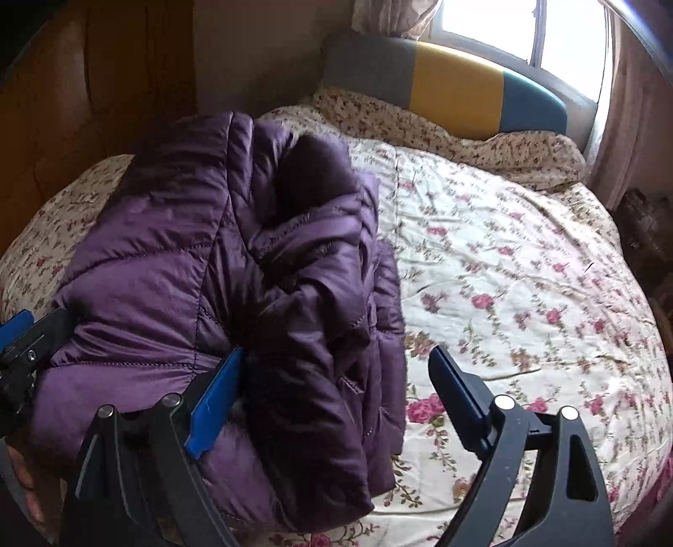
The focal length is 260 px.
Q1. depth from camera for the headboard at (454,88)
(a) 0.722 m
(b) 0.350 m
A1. a

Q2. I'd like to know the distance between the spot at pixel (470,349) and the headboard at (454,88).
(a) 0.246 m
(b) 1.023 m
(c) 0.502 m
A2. b

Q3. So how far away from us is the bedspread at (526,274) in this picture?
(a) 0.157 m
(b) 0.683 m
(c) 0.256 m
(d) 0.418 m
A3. c

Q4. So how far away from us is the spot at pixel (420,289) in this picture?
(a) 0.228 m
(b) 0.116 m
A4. a

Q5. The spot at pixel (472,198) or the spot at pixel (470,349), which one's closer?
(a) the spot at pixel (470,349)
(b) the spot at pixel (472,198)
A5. a

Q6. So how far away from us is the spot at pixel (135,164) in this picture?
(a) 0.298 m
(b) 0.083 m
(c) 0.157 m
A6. c

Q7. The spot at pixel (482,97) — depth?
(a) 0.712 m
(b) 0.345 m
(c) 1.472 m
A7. a

